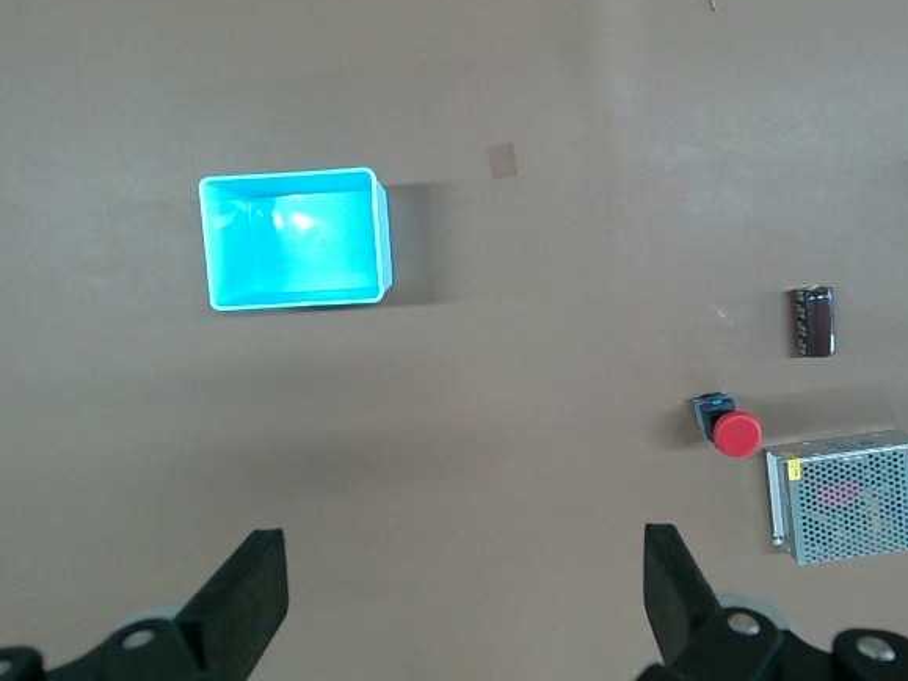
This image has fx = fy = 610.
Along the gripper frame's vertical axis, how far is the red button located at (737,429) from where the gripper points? 0.062 metres down
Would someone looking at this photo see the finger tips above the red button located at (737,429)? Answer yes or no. no
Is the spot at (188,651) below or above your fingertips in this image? below
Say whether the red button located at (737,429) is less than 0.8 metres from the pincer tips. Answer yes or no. yes
